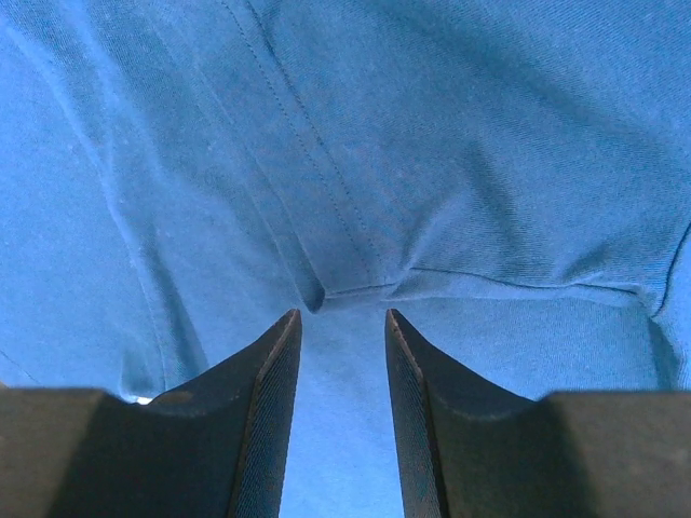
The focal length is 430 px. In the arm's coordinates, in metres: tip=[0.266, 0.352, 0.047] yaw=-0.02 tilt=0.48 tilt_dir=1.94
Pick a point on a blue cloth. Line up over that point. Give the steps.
Blue cloth: pixel (469, 166)
Going straight down, the gripper lands at: (354, 286)
Error right in the picture ≈ 0.039 m
Error up in the picture ≈ 0.051 m
Picture right, in the arm's axes = (cos(yaw), sin(yaw)) = (cos(-0.02), sin(-0.02)) = (1.000, -0.020)
Picture up, in the arm's axes = (-sin(yaw), cos(yaw)) = (0.020, 1.000)
Move = error right × picture right + error up × picture up = 0.039 × (1.000, -0.020) + 0.051 × (0.020, 1.000) = (0.040, 0.050) m
Target = tip + move = (0.266, 0.352) + (0.040, 0.050) = (0.306, 0.402) m
Distance to move = √(0.040² + 0.050²) = 0.064 m
Lined up already (within 0.02 m)? 0.064 ≥ 0.02, so no
